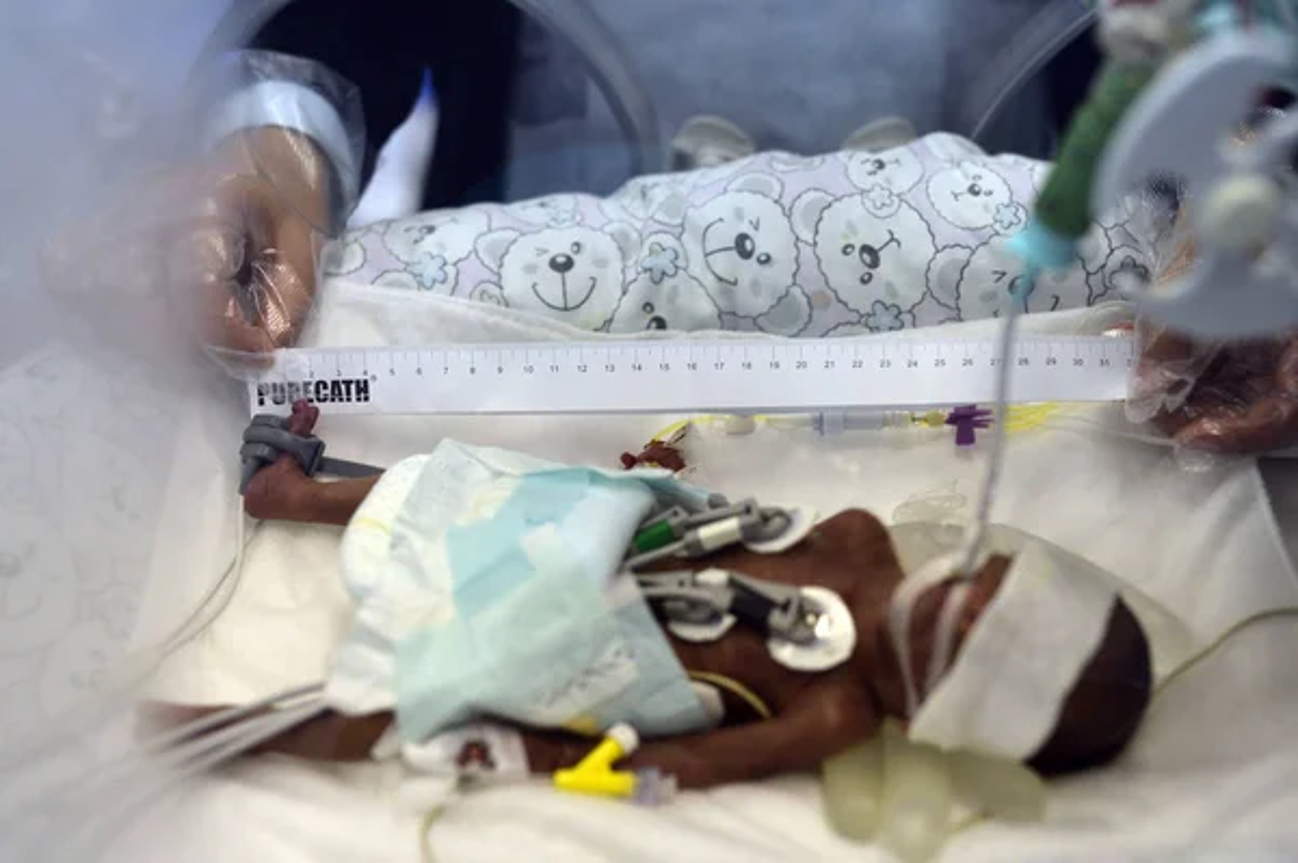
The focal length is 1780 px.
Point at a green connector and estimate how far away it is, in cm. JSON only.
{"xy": [1089, 150], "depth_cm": 46.3}
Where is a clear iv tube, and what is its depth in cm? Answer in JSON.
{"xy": [996, 442], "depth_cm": 53.5}
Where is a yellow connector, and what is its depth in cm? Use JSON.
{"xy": [602, 766], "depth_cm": 56.6}
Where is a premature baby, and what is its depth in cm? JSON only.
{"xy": [740, 656], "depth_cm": 58.2}
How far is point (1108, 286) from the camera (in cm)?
73.4
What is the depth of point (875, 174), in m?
0.77
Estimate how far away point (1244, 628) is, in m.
0.61
